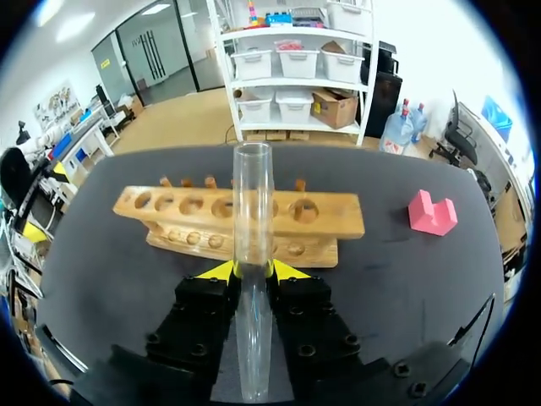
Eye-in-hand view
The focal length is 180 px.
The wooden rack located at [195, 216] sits 13.2 cm from the camera.
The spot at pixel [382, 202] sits 21.5 cm from the camera.
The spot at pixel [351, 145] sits 143.7 cm from the camera.
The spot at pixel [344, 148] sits 29.0 cm from the camera.
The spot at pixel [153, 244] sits 20.3 cm from the camera.
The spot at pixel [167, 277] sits 18.3 cm from the camera.
